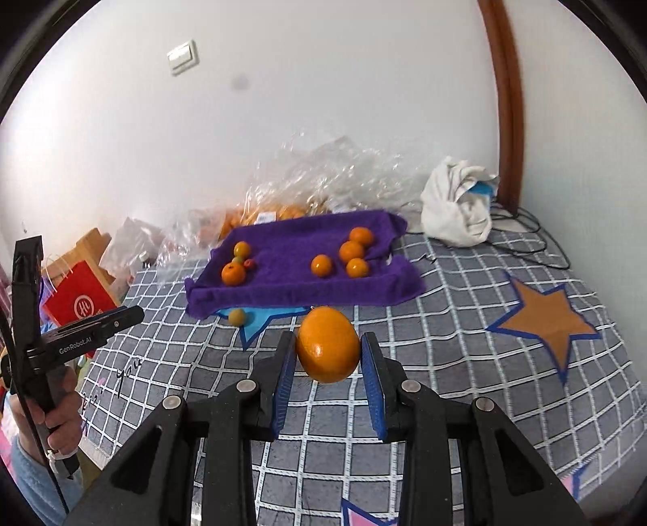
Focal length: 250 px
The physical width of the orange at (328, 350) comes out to 29 mm.
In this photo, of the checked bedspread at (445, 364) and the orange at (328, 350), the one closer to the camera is the orange.
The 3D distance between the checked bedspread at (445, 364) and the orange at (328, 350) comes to 190 mm.
